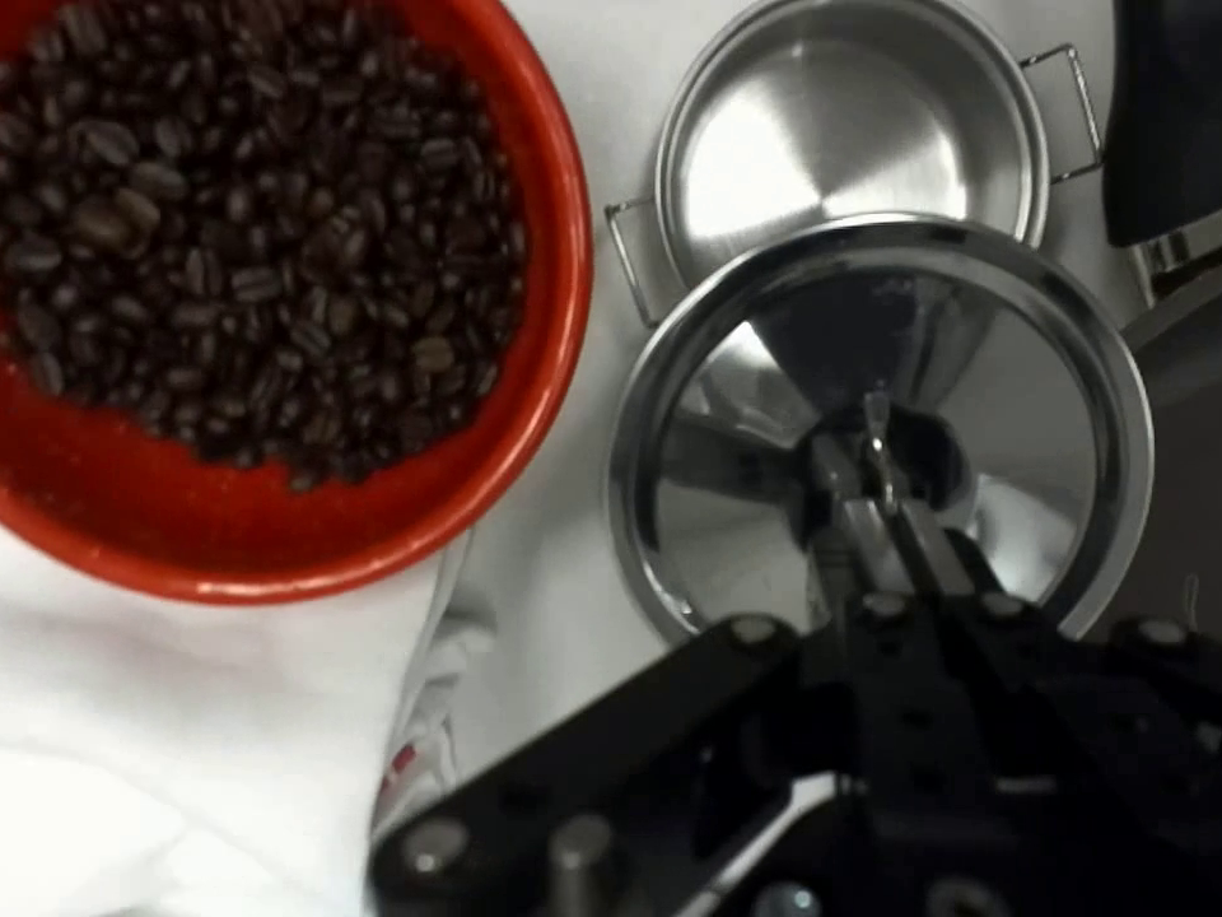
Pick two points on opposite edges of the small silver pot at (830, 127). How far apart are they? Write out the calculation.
Physical size: about 9.7 cm
Edge pixels: (653, 175), (1033, 95)
Apparent size = sqrt((1033 - 653)^2 + (175 - 95)^2) = 388 px
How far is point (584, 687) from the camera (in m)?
0.29
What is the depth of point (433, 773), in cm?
26.2
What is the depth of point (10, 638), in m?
0.23
